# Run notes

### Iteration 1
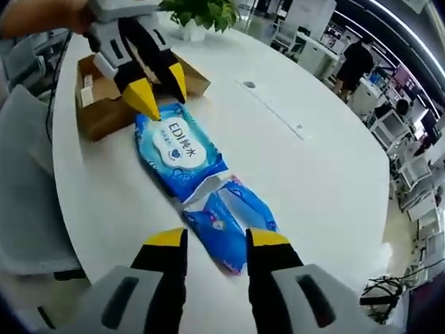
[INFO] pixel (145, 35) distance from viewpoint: 5 inches
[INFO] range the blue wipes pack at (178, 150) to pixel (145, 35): 7 inches

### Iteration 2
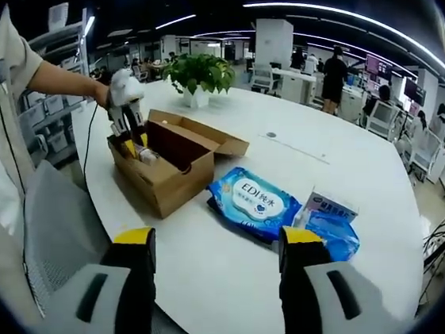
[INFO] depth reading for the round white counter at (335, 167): 18 inches
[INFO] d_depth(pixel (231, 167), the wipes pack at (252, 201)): 6 inches
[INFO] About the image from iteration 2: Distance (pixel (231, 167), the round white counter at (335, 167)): 13 inches
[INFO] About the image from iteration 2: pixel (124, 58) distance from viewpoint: 180 inches
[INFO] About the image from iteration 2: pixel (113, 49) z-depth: 162 inches
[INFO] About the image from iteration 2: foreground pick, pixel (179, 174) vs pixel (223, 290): pixel (223, 290)
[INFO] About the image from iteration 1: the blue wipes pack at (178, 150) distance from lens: 11 inches
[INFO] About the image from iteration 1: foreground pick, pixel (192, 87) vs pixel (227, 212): pixel (227, 212)
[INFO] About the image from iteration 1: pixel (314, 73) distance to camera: 91 inches
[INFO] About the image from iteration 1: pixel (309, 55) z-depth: 85 inches
